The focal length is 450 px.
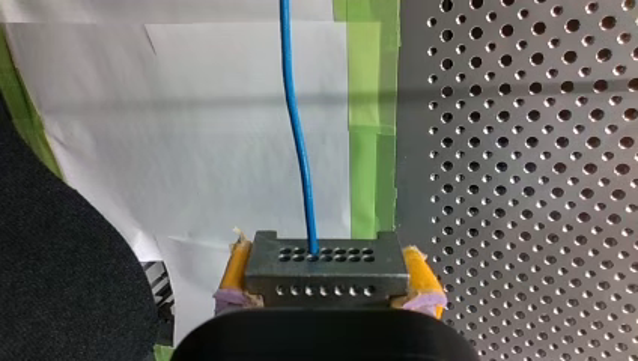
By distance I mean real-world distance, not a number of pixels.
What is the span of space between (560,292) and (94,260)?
492 mm

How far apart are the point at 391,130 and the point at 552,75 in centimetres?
12.0

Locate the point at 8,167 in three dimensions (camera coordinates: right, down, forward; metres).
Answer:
(-0.355, -0.029, 0.515)

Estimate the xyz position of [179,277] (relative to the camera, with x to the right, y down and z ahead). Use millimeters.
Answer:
(-183, 109, 588)

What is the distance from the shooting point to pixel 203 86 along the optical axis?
0.42m

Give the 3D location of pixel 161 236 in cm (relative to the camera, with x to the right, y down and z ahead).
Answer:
(-19.7, 5.4, 56.2)

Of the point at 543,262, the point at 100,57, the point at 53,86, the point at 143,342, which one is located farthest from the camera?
the point at 143,342

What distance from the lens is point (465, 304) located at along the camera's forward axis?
16.41 inches

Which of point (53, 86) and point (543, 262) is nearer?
point (543, 262)

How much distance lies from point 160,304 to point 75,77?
0.32 meters

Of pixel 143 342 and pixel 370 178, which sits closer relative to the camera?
pixel 370 178

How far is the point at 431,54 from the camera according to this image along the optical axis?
1.104 feet

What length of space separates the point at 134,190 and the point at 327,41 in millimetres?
307

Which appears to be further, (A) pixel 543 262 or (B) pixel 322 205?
(B) pixel 322 205

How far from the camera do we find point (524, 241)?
37.2 cm

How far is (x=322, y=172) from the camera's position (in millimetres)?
414

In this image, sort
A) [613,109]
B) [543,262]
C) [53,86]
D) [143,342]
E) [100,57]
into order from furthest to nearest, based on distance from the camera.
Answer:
[143,342]
[53,86]
[100,57]
[543,262]
[613,109]

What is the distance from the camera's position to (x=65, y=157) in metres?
0.54

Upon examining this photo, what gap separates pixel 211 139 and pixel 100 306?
0.816ft

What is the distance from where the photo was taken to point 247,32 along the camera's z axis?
1.255 ft

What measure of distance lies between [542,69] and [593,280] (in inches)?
6.94

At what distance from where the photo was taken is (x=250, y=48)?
1.274ft

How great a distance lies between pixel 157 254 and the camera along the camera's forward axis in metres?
0.58
